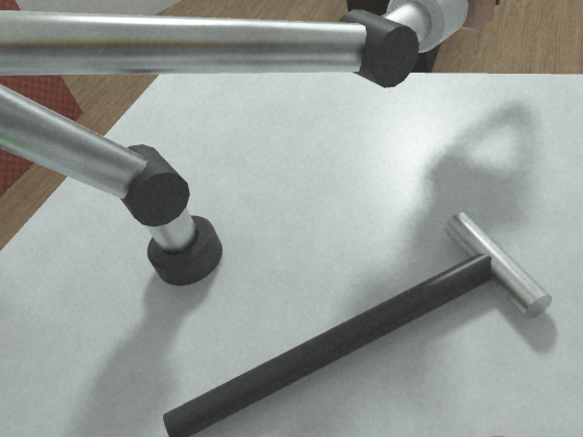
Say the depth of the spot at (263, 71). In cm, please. Somewhere near 43.6 cm.
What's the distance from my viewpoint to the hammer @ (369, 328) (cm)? 44.9 cm.
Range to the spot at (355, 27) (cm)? It's 45.8 cm away.
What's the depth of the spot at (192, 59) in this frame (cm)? The depth is 39.9 cm.
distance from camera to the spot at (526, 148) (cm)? It's roughly 57.8 cm from the lens.
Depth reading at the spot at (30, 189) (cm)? 238.2 cm, roughly.
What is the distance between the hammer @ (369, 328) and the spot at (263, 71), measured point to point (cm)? Straight line: 23.0 cm.
